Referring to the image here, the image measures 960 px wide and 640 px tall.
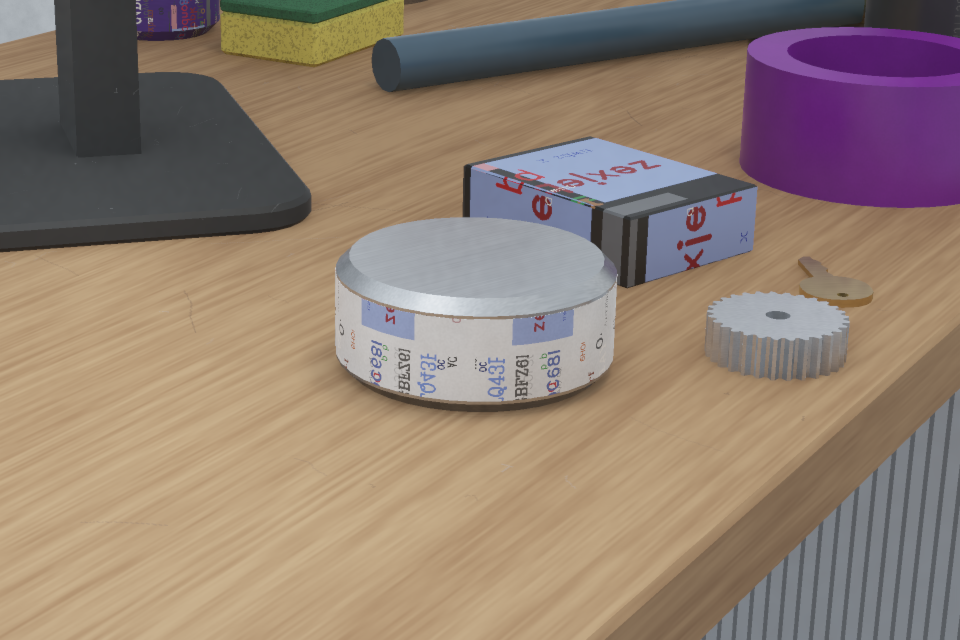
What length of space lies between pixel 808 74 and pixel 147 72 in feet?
1.117

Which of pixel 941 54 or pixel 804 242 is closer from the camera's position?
pixel 804 242

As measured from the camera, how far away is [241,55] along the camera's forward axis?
1006 millimetres

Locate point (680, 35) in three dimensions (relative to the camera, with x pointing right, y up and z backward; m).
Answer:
(0.101, 0.144, -1.025)

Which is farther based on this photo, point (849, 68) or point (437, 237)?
point (849, 68)

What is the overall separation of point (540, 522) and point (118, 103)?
13.41 inches

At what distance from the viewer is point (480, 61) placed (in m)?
0.955

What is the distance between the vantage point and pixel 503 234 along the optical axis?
2.073 ft

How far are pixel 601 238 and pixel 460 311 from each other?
5.22 inches

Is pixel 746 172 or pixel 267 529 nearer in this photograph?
pixel 267 529

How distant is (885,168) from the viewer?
784mm

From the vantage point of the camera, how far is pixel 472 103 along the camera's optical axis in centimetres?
92.9

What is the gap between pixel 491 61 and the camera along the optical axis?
0.959 meters

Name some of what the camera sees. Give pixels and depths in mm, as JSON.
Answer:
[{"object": "gear", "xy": [776, 336], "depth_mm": 615}, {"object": "box", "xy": [619, 204], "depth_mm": 698}]

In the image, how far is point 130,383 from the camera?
0.603 meters

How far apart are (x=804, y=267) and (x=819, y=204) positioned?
3.37 inches

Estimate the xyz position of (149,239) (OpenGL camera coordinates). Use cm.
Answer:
(-11.8, 2.9, -72.8)

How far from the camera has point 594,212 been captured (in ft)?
2.282
